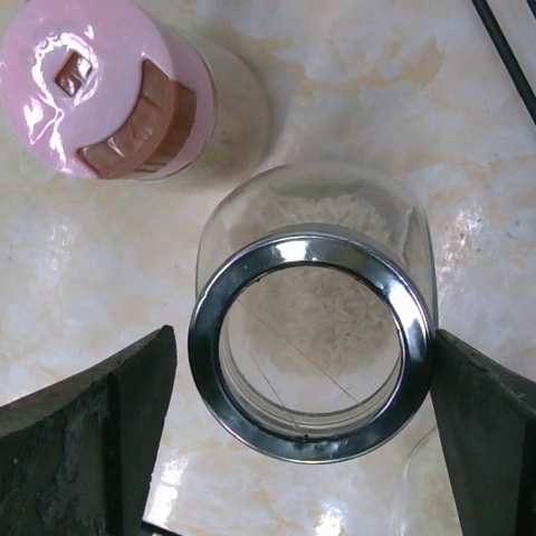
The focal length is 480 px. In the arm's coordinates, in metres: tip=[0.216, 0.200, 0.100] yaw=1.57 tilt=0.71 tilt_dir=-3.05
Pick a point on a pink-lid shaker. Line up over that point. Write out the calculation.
Pink-lid shaker: at (133, 105)
Where the gripper would land: (316, 284)
Gap right in the image: about -0.040 m
Gap up in the image: about 0.065 m
Image right, in the arm's axes = (cos(yaw), sin(yaw)) = (cos(1.57), sin(1.57)) = (0.001, 1.000)
Image up, in the arm's axes = (-sin(yaw), cos(yaw)) = (-1.000, 0.001)
Move = gap right * image right + gap up * image up = -0.040 * (0.001, 1.000) + 0.065 * (-1.000, 0.001) = (-0.065, -0.040) m
New position = tip + move = (0.216, 0.200) + (-0.065, -0.040) = (0.151, 0.160) m
Distance to move = sqrt((-0.065)^2 + (-0.040)^2) = 0.076 m
Lined up to begin with (within 0.02 m)? 0.076 >= 0.02, so no
